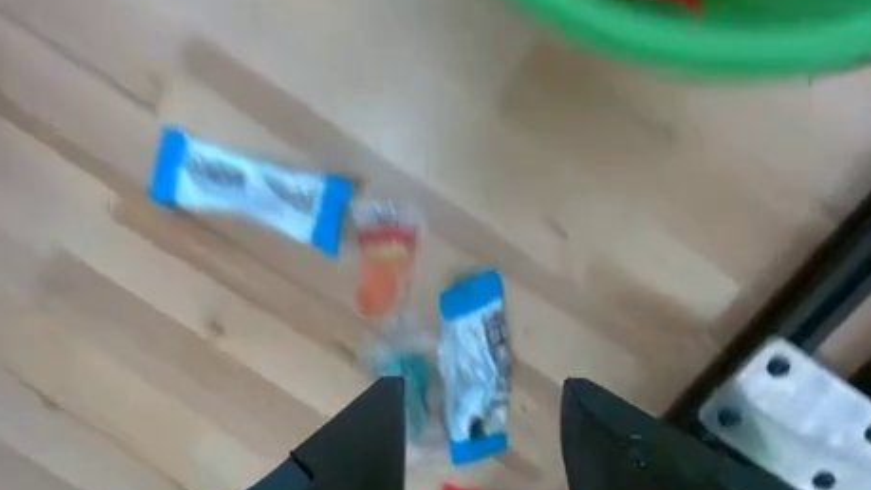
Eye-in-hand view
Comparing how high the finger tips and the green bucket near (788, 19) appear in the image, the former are lower.
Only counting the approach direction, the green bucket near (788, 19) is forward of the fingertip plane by 5 cm.
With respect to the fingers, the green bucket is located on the right.
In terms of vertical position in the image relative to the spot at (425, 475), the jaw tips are further up.
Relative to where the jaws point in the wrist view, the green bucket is 7 cm up.
